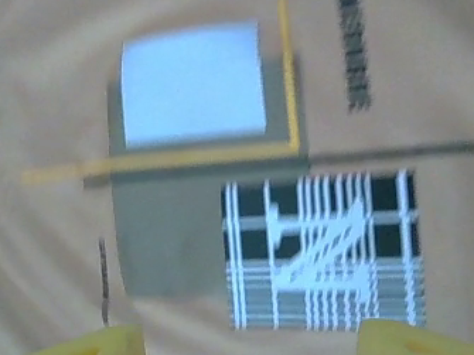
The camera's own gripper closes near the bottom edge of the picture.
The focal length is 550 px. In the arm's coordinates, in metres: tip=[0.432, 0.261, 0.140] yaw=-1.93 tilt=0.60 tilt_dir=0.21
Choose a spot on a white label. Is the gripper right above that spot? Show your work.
White label: pixel (191, 84)
Where the gripper would land: (360, 249)
Error right in the image ≈ -0.066 m
Error up in the image ≈ 0.066 m
Image right, in the arm's axes = (cos(yaw), sin(yaw)) = (cos(-1.93), sin(-1.93)) = (-0.352, -0.936)
Image up, in the arm's axes = (-sin(yaw), cos(yaw)) = (0.936, -0.352)
Move = error right × image right + error up × image up = -0.066 × (-0.352, -0.936) + 0.066 × (0.936, -0.352) = (0.085, 0.039) m
Target = tip + move = (0.432, 0.261) + (0.085, 0.039) = (0.517, 0.300) m
Length of the move = √(0.085² + 0.039²) = 0.094 m
Lined up (within 0.02 m)? 0.094 ≥ 0.02, so no
